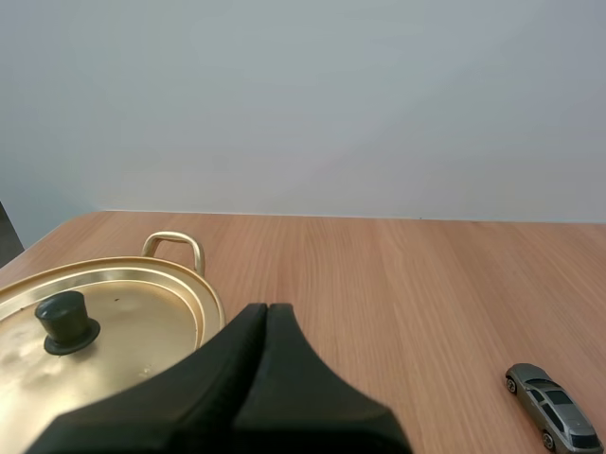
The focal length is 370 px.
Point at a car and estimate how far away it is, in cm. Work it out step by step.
Pixel: (564, 426)
Opposite edges: (535, 423), (572, 399)
Size in the image = √((572 − 535)² + (423 − 399)²) = 44 px
True size ≈ 2.7 cm
Depth = focal length × true size ÷ size in the image = 370 × 2.7 ÷ 44 = 22.7 cm
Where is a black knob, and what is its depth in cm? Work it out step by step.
Pixel: (62, 314)
Opposite edges: (55, 294), (77, 350)
Size in the image = √((77 − 55)² + (350 − 294)²) = 60 px
True size ≈ 3.2 cm
Depth = focal length × true size ÷ size in the image = 370 × 3.2 ÷ 60 = 19.7 cm
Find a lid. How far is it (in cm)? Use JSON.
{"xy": [93, 326], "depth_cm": 20.7}
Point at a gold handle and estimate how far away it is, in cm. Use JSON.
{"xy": [175, 236], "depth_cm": 28.1}
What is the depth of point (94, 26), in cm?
40.0
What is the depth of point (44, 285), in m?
0.249
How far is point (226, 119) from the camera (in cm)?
44.8
